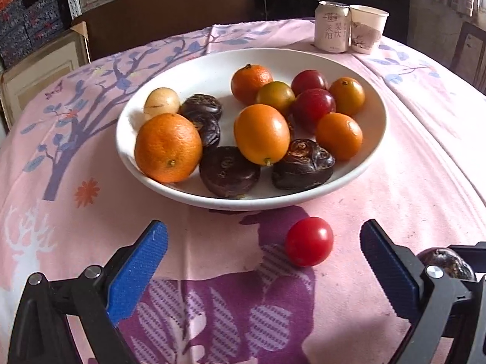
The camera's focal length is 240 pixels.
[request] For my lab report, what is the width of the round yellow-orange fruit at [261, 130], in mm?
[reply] My estimate is 35 mm.
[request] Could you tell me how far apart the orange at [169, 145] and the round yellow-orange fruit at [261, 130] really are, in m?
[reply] It's about 0.057 m.
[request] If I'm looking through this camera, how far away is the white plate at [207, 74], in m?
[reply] Estimated at 0.290 m.
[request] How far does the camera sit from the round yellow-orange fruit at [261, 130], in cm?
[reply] 14.1 cm from the camera.
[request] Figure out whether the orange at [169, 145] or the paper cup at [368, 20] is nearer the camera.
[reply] The orange, I think.
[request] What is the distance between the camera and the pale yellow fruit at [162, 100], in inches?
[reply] It's roughly 7.8 in from the lens.
